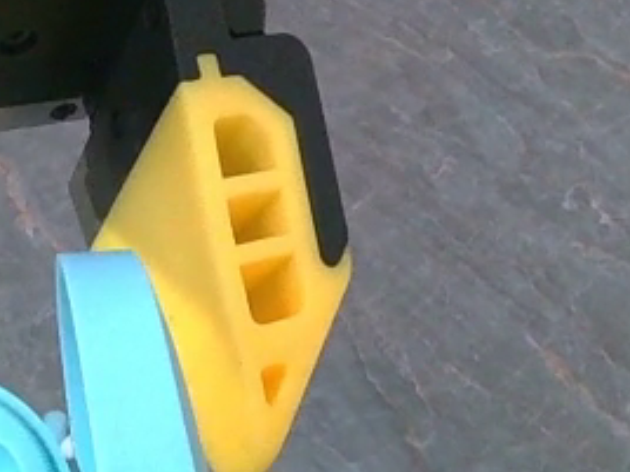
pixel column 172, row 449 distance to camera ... 0.075 m.
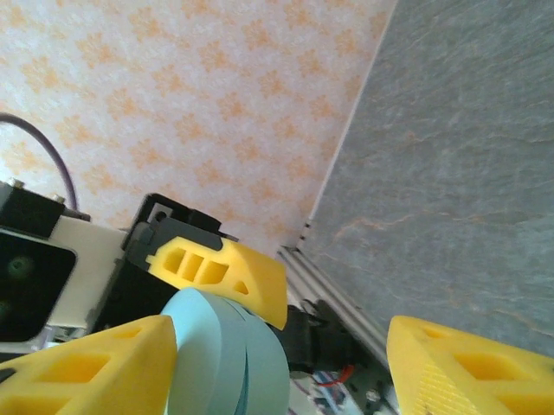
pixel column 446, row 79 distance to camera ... 0.484 m.
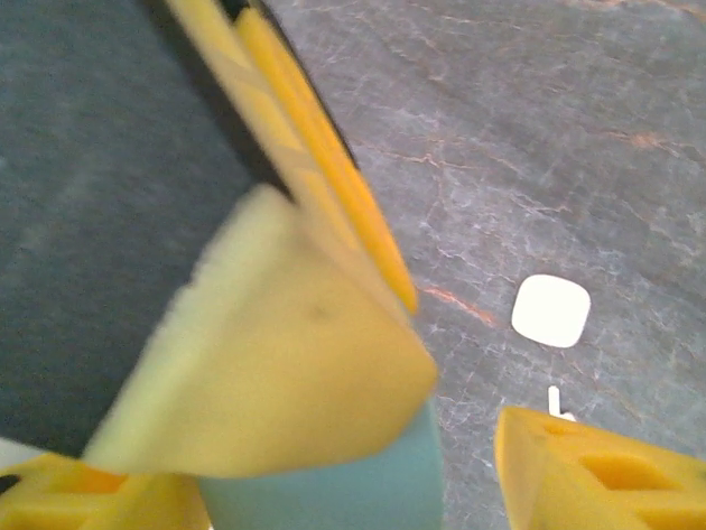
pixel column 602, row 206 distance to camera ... 0.306 m.
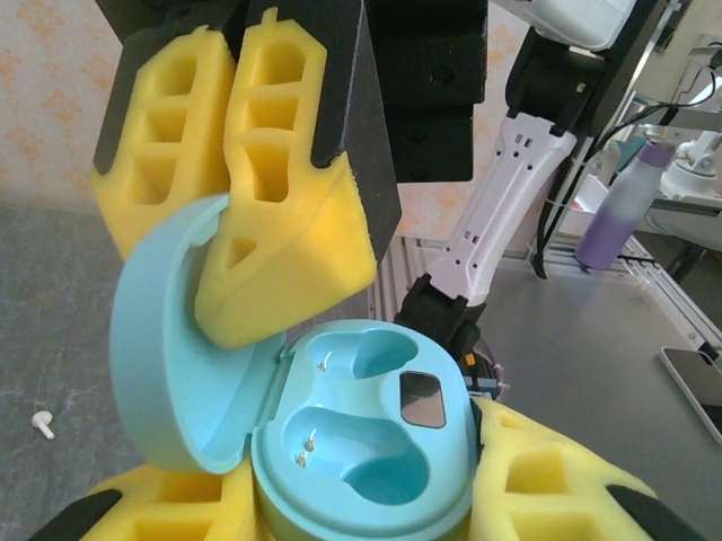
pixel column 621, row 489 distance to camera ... 0.061 m.
